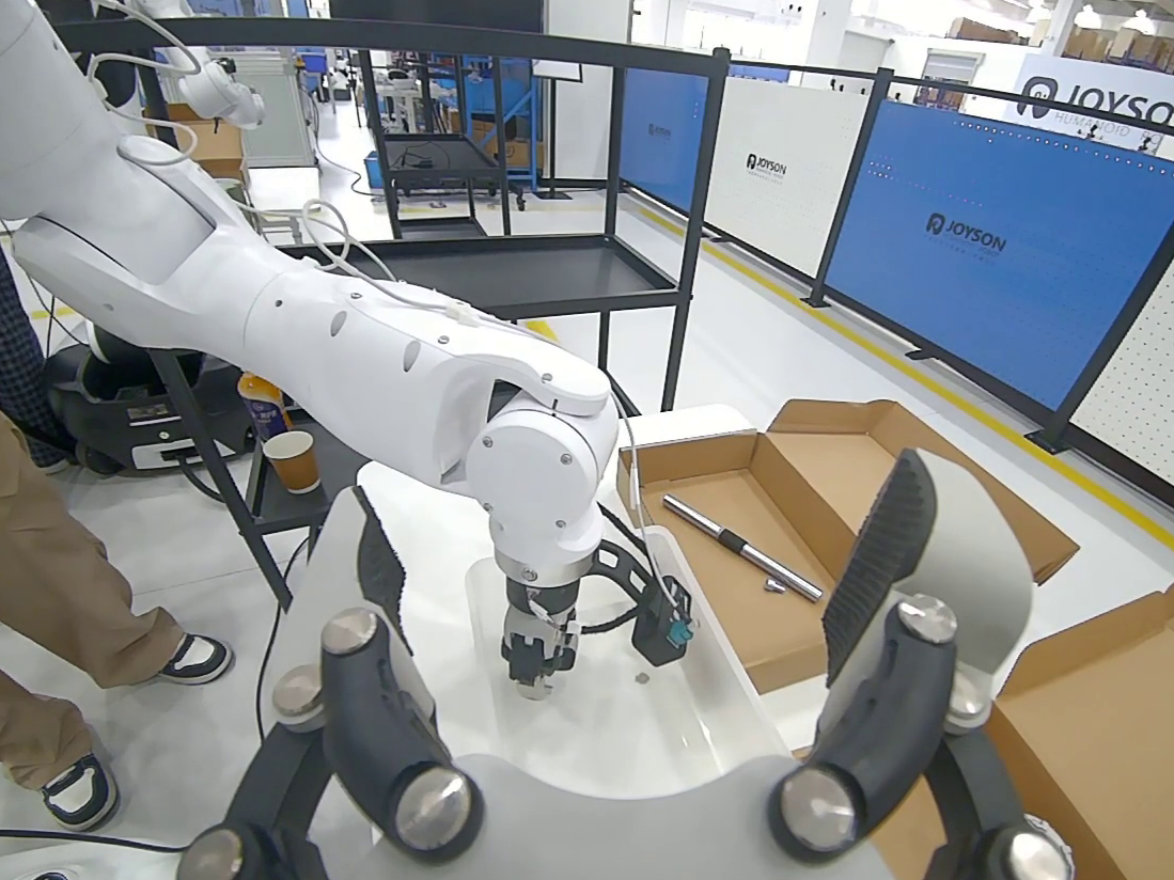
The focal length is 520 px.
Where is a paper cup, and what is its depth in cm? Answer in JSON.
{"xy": [292, 452], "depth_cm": 77.4}
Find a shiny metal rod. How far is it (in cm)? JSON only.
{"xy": [676, 506], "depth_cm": 63.2}
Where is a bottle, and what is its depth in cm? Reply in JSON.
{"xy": [263, 401], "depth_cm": 79.5}
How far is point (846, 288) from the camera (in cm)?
243.4
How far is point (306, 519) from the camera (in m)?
0.77
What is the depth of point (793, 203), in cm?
258.0
